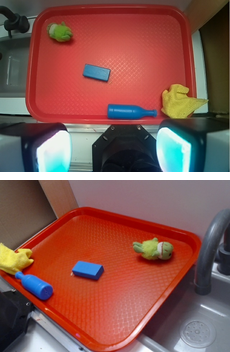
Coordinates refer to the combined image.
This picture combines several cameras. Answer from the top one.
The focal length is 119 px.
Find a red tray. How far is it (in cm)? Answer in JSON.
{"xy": [143, 43], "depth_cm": 33.3}
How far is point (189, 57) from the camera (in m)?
0.310
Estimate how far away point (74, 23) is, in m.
0.341
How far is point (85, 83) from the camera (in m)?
0.325
